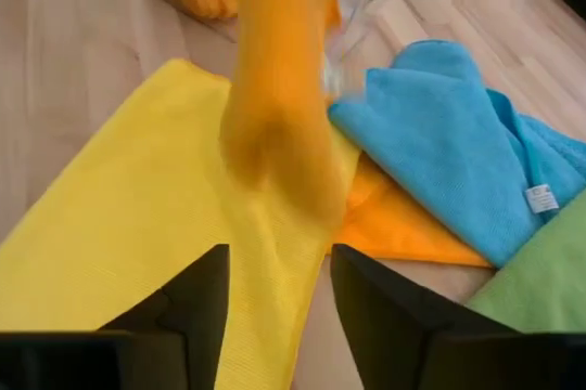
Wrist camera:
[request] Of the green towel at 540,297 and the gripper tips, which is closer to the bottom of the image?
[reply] the green towel at 540,297
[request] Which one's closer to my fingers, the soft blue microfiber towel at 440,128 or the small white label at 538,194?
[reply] the soft blue microfiber towel
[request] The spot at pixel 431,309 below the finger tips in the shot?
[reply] yes
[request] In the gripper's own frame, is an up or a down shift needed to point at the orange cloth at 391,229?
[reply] down
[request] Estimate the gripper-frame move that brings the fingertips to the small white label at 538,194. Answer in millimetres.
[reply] right by 220 mm, down by 43 mm, forward by 174 mm
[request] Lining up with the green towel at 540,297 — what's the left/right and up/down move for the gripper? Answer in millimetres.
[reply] right by 184 mm, down by 93 mm
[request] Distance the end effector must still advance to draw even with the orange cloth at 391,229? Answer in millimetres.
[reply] about 141 mm
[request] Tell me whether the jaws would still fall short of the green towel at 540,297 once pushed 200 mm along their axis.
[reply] no
